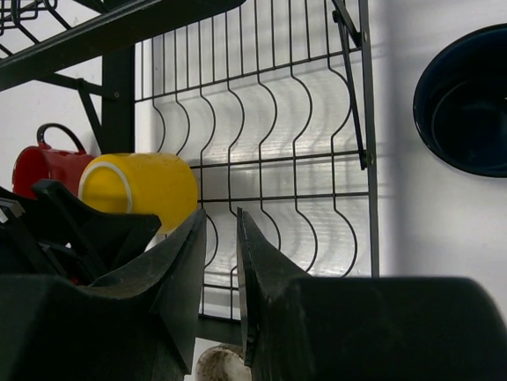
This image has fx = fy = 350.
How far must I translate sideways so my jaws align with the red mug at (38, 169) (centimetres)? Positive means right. -26.7
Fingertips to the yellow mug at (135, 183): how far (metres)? 0.168
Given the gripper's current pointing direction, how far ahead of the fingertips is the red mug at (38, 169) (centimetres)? 22.9
